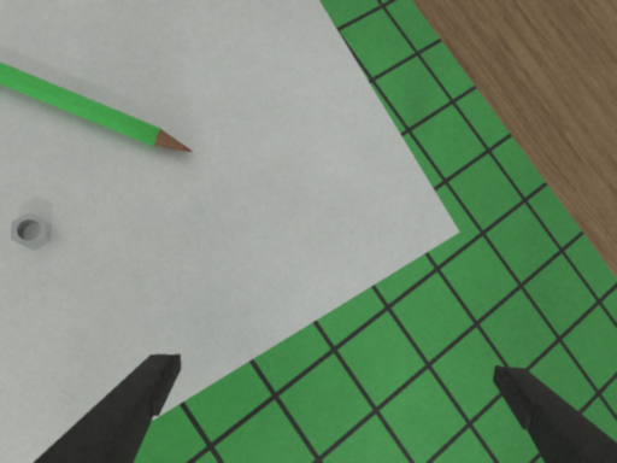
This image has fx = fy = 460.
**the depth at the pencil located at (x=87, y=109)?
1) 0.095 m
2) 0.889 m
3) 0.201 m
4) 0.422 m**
3) 0.201 m

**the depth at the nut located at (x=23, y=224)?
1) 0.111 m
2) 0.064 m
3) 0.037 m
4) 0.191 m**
4) 0.191 m

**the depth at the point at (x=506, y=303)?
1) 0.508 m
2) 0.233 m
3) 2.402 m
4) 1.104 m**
2) 0.233 m

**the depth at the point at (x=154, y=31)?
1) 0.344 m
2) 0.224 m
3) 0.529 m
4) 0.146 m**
2) 0.224 m

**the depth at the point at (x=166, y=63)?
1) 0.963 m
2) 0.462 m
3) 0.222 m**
3) 0.222 m

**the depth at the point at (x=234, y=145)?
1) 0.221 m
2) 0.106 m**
1) 0.221 m

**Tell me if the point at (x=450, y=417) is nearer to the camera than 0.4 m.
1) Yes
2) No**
1) Yes

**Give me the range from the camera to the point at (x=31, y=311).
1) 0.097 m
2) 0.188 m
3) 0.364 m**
2) 0.188 m

